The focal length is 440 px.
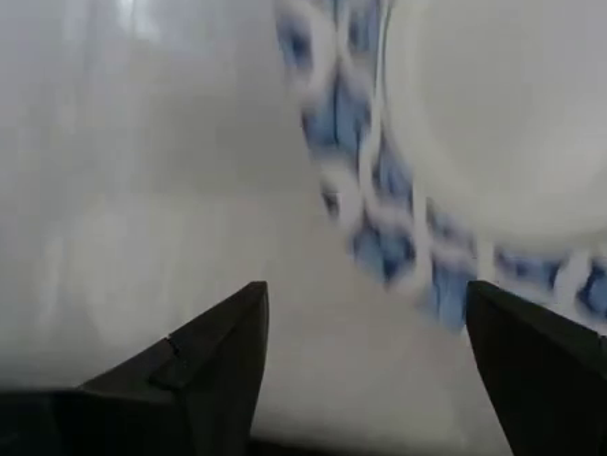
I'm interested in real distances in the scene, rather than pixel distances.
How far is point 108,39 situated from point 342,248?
10.2 cm

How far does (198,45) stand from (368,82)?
5.4cm

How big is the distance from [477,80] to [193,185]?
0.335 ft

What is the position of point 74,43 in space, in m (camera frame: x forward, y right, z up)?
(0.135, -0.068, 0.055)

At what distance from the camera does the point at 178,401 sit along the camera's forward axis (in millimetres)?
58

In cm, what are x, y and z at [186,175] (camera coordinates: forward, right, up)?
(15.2, -3.9, 1.8)

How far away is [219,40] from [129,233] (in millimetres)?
73

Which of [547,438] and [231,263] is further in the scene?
[231,263]

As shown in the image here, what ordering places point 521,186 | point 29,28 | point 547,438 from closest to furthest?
point 547,438
point 29,28
point 521,186

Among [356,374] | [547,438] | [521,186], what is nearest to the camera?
[547,438]

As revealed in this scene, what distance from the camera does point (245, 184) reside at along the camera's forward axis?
0.15 meters

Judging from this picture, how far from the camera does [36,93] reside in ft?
0.46

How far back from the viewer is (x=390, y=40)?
13.8 centimetres

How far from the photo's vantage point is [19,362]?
177 mm

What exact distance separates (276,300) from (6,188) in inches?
3.92

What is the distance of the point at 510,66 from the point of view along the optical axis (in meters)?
0.14

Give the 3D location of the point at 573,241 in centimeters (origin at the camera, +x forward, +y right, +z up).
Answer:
(15.7, 9.9, -0.5)

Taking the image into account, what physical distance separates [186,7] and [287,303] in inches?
4.20

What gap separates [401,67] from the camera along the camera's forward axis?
0.464 feet

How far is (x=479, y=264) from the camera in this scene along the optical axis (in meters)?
0.17

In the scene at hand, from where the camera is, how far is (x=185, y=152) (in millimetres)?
149

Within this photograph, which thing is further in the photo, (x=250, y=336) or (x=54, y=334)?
(x=54, y=334)
